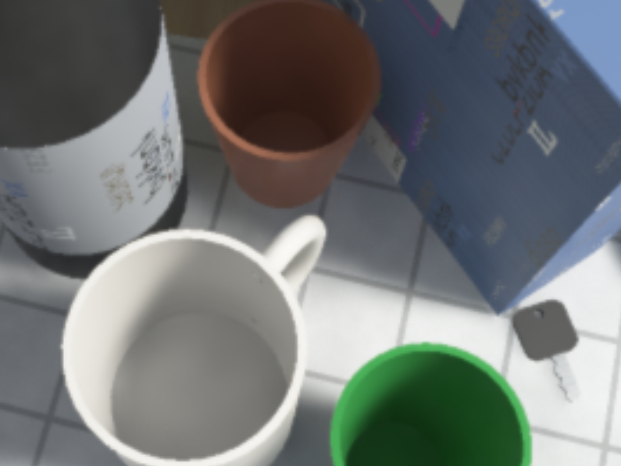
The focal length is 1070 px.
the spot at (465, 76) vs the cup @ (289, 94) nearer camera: The spot at (465, 76)
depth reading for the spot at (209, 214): 497 millimetres
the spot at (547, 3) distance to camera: 314 millimetres
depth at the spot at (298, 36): 457 millimetres
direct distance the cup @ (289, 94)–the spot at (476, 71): 144 millimetres
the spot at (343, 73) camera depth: 461 millimetres
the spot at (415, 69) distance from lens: 414 millimetres
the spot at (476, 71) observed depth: 370 millimetres
